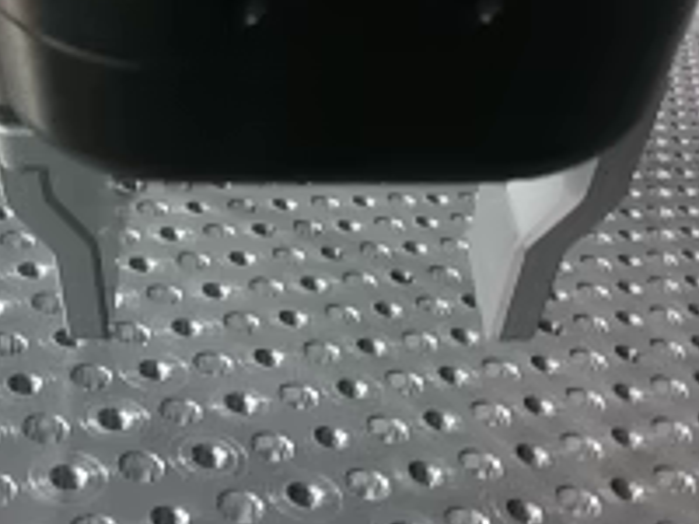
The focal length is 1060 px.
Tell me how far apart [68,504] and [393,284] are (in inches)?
4.92

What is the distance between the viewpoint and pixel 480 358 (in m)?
0.262

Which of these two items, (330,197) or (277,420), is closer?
(277,420)

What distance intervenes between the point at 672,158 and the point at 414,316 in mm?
208

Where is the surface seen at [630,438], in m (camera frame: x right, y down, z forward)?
(0.063, 0.040, 0.250)

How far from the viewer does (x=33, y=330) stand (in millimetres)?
223

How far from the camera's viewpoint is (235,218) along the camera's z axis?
29.6 centimetres

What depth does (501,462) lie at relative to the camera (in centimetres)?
22.7

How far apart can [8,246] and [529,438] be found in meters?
0.130

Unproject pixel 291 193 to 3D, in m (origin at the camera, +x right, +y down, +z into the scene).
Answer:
(-0.017, -0.020, 0.318)

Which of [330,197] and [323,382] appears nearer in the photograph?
[323,382]

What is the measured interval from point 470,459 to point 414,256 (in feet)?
0.281

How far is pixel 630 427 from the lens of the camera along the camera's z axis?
0.252m

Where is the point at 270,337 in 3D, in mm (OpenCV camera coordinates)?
(-18, 17, 246)

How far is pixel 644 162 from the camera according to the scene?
0.426m

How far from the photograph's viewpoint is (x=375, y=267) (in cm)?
29.0

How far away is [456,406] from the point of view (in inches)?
9.47

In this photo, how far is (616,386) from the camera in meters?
0.269

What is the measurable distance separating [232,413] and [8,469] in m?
0.049

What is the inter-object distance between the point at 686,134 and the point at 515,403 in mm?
262
